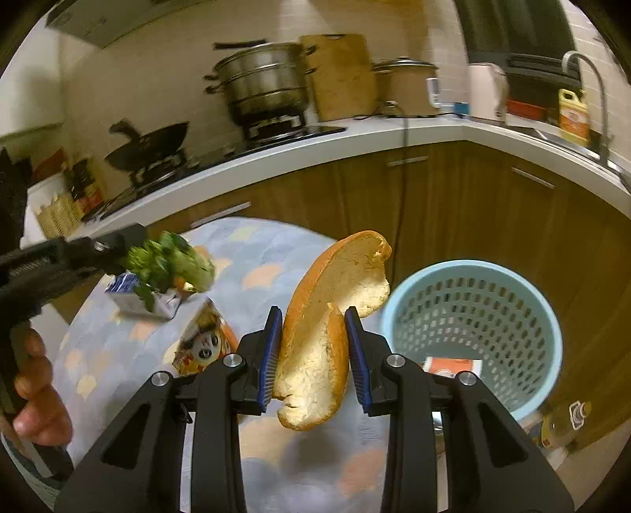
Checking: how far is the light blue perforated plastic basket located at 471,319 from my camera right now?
0.375 m

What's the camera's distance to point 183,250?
0.160 m

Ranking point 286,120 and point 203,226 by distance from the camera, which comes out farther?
Point 286,120

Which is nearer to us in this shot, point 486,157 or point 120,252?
Point 120,252

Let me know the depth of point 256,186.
0.504 m

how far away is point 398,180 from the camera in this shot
0.612 m

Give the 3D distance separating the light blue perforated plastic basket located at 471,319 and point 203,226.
0.566 m

